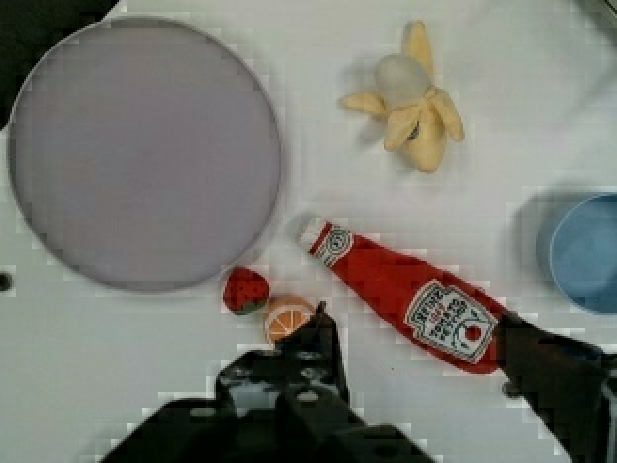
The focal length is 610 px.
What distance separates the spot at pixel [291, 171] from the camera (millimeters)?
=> 571
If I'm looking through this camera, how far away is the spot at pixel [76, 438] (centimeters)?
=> 55.7
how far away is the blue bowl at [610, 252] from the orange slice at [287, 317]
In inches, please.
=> 11.9
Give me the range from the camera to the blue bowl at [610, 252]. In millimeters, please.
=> 566
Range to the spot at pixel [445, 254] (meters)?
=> 0.575
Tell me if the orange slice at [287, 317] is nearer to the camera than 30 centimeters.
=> no
